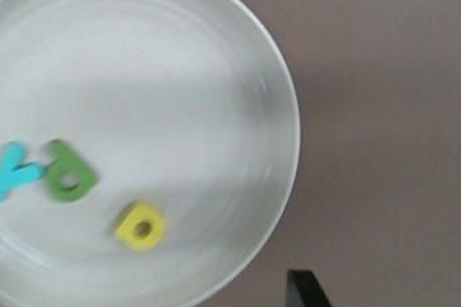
[request] How far should the end effector advance along its axis to be level with the green letter at pixel (69, 172)?
[reply] 12 centimetres.
[request] From the fingertips, how would one move along the gripper's axes to arrive at the beige plate at pixel (117, 65)?
[reply] Left by 2 centimetres, up by 6 centimetres, forward by 12 centimetres.
[request] Should the end effector go left or right so it's aligned with the green letter at pixel (69, 172)?
[reply] Left.
[request] What distance lies between the yellow letter at pixel (140, 225) and the tips of the gripper?
[reply] 14 centimetres.
